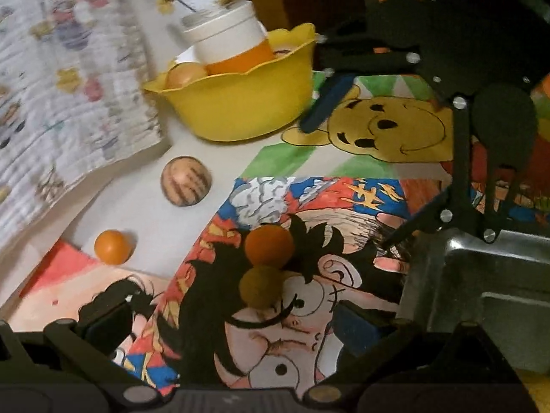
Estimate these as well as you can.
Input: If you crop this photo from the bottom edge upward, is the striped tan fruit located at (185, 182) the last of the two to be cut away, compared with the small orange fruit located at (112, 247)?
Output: Yes.
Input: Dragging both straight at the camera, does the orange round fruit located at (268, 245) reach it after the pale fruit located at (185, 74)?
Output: No.
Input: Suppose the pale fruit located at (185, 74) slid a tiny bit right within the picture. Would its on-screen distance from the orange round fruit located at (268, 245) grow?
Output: No.
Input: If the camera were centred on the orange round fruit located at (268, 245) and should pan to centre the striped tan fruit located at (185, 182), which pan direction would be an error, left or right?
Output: Right.
